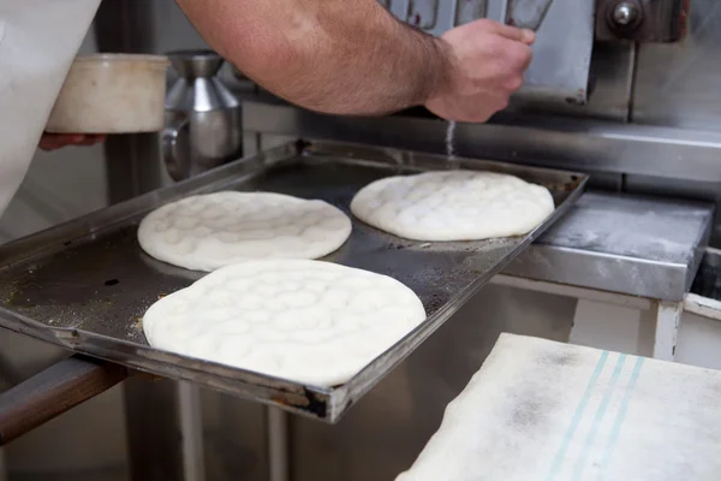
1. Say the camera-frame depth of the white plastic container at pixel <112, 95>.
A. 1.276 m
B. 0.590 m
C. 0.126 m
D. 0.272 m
A
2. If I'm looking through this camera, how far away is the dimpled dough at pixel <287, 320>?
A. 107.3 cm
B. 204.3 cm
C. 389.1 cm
A
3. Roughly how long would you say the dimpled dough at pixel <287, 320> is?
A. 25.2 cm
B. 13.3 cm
A
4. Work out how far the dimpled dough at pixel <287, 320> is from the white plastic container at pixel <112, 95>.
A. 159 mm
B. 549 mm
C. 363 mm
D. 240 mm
C
